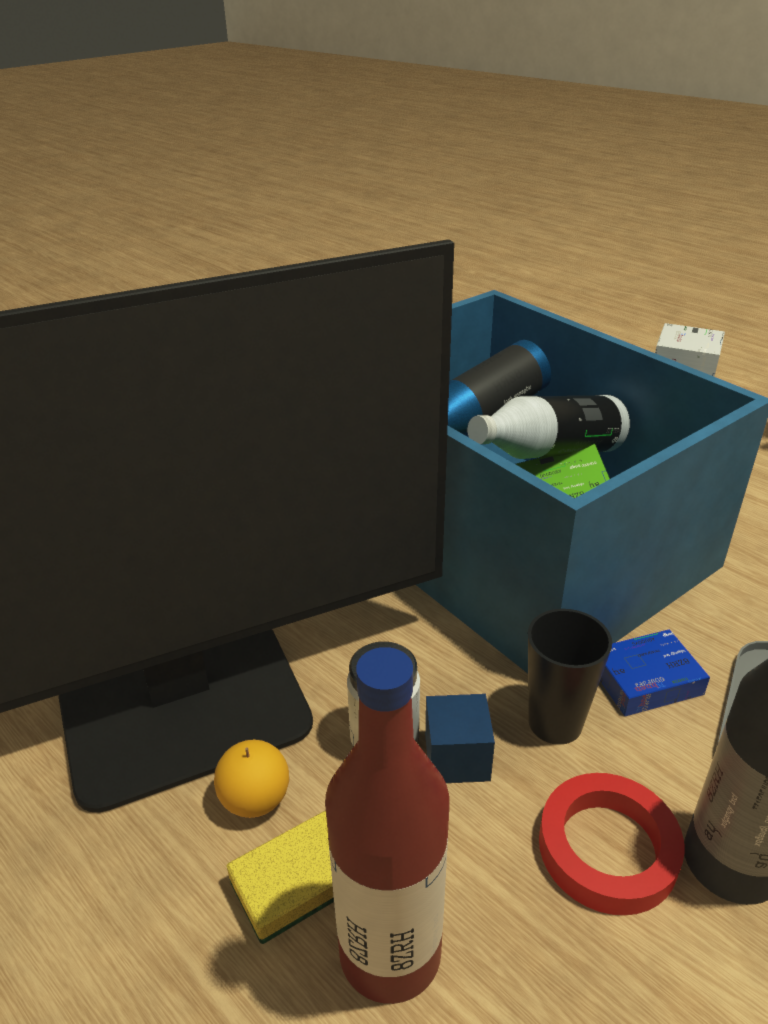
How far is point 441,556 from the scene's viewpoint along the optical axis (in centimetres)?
82.0

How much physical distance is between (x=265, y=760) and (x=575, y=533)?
0.323 meters

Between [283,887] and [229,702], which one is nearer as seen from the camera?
[283,887]

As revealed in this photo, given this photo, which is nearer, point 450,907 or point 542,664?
point 450,907

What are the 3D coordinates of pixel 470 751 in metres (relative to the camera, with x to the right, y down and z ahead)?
(0.074, 0.205, 0.696)

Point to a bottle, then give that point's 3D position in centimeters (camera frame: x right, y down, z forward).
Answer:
(388, 841), at (0.3, 18.8, 46.4)

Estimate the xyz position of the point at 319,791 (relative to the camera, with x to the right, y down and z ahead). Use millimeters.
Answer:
(-57, 246, 716)

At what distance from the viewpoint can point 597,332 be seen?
96.5cm

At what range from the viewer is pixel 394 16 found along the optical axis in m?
4.276

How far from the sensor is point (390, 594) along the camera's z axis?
0.924m

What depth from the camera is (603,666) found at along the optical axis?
2.279 feet

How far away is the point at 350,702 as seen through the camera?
2.335 feet

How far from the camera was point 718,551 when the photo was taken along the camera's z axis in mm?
923

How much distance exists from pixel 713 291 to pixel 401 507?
118.9cm

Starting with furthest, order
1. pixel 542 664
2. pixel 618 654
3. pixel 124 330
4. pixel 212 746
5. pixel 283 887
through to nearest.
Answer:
pixel 618 654 → pixel 212 746 → pixel 542 664 → pixel 283 887 → pixel 124 330

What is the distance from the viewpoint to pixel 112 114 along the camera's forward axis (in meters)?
3.279

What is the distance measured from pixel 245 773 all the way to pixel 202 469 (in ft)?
0.823

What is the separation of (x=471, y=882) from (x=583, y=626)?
0.238 meters
